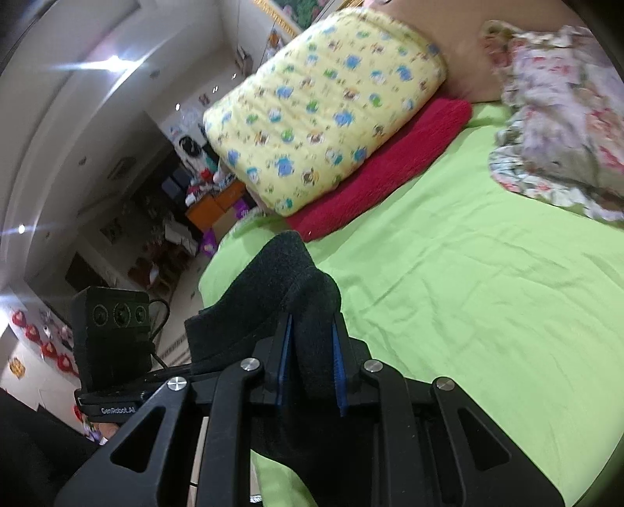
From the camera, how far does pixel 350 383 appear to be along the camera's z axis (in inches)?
2.77

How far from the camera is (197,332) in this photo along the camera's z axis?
150 mm

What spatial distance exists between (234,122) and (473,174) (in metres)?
0.449

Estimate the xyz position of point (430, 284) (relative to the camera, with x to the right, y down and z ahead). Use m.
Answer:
(0.142, 0.032, 0.254)

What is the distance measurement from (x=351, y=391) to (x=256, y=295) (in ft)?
0.313

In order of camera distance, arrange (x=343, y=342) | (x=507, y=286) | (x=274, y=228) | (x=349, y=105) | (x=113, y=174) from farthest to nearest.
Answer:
(x=113, y=174) → (x=274, y=228) → (x=349, y=105) → (x=507, y=286) → (x=343, y=342)

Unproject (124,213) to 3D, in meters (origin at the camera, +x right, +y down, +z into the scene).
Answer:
(-3.791, -0.902, 3.800)

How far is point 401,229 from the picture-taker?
0.336 meters

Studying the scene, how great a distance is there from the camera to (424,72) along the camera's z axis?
33.4 cm

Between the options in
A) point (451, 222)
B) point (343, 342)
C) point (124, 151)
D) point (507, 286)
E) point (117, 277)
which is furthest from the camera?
point (117, 277)

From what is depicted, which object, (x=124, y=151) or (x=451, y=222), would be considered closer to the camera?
(x=451, y=222)

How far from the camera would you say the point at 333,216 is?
1.414 feet

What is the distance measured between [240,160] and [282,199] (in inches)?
4.33

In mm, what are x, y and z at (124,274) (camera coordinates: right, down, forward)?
(-3343, 313, 3388)

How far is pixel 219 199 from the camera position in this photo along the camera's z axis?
8.105 feet

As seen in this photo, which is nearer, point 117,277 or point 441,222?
point 441,222

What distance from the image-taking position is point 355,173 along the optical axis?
440 mm

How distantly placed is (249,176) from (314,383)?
37.1cm

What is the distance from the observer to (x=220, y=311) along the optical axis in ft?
0.509

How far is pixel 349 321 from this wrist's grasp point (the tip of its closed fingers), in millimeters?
179

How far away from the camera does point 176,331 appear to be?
265.1 centimetres

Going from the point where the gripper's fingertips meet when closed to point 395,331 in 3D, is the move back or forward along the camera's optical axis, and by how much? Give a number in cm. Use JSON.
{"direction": "forward", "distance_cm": 11.7}

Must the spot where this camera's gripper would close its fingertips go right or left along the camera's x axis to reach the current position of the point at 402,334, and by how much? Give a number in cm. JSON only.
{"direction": "right", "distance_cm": 10.0}

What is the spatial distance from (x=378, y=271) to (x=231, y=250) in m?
0.344

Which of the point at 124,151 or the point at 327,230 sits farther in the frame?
the point at 124,151

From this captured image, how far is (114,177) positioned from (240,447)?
15.521ft

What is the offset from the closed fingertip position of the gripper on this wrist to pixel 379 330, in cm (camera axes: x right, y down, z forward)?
(7.9, 4.9, 13.1)
